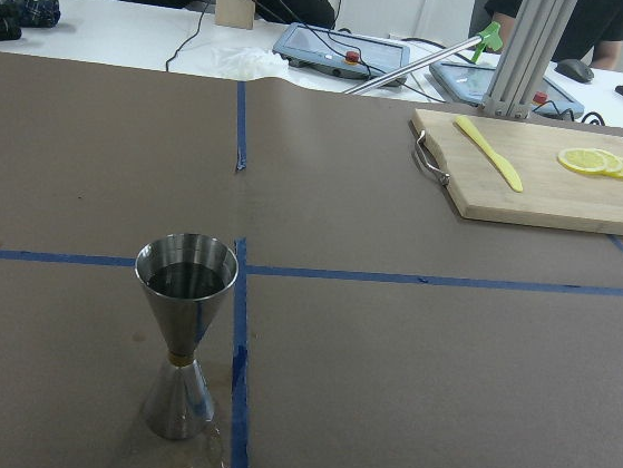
[INFO] the spot at [329, 154] distance from viewpoint (mm): 605
[INFO] the spot at [182, 407] z distance from camera (mm): 294
[INFO] distance camera to the spot at [47, 201] (mm): 448
[INFO] viewer distance to the spot at [329, 452] (mm): 308
[INFO] the spot at [388, 261] depth (mm): 464
[INFO] direct distance the spot at [100, 182]–the spot at [329, 452] (mm): 325
